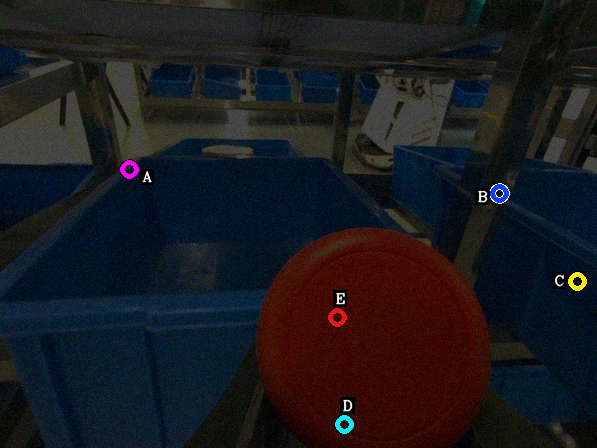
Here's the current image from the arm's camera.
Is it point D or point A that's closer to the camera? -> Point D.
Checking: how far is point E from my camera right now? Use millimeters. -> 62 millimetres.
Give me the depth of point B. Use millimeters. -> 374 millimetres.
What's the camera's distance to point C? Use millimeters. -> 401 millimetres.
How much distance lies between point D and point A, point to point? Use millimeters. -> 609 millimetres.
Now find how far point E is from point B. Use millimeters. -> 367 millimetres.
